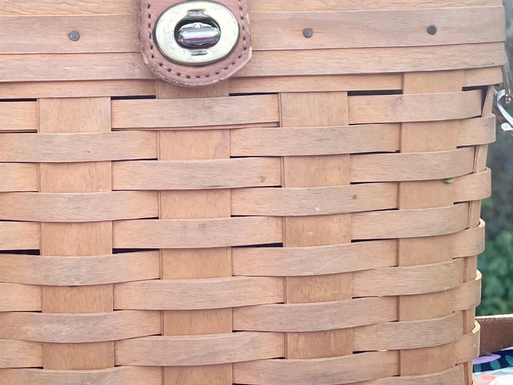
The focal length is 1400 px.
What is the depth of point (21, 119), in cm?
48.4
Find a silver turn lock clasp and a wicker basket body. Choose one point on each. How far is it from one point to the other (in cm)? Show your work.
Silver turn lock clasp: pixel (196, 32), depth: about 47.5 cm
Wicker basket body: pixel (176, 224), depth: about 48.9 cm
Offset across the image: about 6.6 cm
Depth offset = 48.9 - 47.5 = 1.4 cm
Straight-line distance = sqrt(offset across the image^2 + depth offset^2) = sqrt(6.6^2 + 1.4^2) = 6.7 cm
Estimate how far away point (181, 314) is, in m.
0.49
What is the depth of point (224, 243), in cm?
49.2
